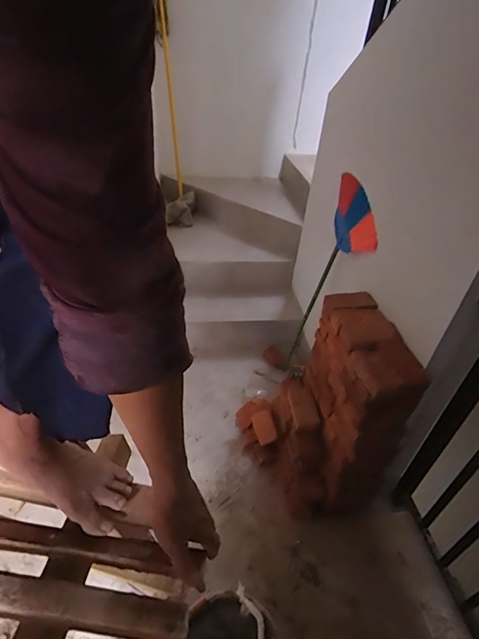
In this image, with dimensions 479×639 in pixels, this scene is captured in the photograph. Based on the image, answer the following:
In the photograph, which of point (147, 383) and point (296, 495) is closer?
point (147, 383)

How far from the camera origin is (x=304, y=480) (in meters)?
1.360

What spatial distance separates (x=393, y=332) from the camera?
1.151m

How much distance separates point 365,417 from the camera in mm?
1089

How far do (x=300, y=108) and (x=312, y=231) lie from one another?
2.593 ft

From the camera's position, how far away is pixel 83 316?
25.6 centimetres

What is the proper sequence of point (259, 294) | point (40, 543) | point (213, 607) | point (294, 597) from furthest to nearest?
point (259, 294), point (294, 597), point (213, 607), point (40, 543)

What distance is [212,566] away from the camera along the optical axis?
1.200 m

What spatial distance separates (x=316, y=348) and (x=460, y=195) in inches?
29.49

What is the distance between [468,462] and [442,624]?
1.503 feet

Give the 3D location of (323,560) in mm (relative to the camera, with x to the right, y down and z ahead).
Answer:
(280, 803, 1242)

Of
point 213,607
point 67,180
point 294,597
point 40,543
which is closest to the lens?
point 67,180

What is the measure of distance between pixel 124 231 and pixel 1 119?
0.241ft

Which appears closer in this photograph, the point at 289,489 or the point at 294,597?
the point at 294,597

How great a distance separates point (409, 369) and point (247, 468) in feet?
2.505

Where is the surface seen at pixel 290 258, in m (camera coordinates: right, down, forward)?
(0.279, -0.335, 2.058)

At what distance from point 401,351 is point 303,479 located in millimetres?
611

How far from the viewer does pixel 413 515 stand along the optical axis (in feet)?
3.997

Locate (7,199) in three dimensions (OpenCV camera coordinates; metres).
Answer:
(-0.130, -0.067, 0.209)

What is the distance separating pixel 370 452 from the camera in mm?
1113

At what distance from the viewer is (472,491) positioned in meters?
1.054

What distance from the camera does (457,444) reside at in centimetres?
113.6

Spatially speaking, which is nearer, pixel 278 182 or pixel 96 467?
pixel 96 467
